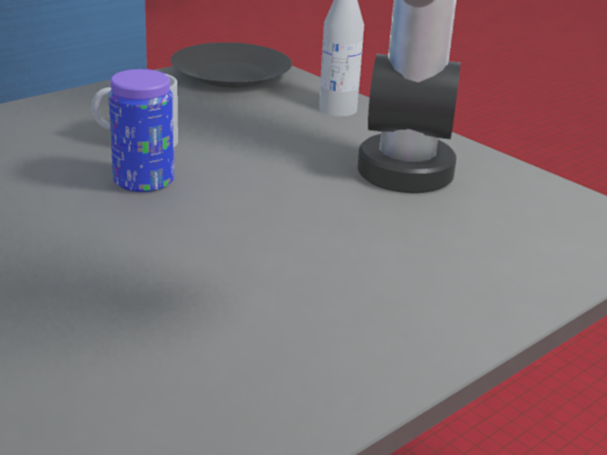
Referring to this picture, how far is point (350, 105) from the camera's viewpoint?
1.470 meters

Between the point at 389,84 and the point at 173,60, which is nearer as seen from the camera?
the point at 389,84

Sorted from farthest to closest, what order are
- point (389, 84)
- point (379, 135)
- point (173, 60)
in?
point (173, 60) → point (379, 135) → point (389, 84)

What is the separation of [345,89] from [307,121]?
3.01 inches

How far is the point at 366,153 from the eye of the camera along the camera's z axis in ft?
4.152

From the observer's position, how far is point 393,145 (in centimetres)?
124.7

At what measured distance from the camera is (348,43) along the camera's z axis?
1.417m

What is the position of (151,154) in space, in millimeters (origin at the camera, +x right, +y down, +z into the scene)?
(-189, -90, 1179)

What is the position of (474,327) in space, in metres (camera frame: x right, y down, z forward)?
(0.177, 0.103, 0.974)

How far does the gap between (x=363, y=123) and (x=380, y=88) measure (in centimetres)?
25.1

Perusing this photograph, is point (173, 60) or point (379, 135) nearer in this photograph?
point (379, 135)

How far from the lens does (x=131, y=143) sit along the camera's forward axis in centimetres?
116.9

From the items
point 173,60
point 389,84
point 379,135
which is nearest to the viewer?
point 389,84

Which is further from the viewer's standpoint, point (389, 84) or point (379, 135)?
point (379, 135)

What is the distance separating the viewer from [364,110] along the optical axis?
149.9cm

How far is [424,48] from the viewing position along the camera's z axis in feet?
3.871

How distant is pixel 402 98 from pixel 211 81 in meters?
0.436

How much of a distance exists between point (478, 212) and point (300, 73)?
1.799 feet

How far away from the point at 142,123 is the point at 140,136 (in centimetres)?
1.8

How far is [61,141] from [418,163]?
49.9 centimetres

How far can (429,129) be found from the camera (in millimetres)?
1218

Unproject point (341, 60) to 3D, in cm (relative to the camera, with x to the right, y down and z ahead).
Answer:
(5.8, -25.2, 142.9)

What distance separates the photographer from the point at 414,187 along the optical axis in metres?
1.236
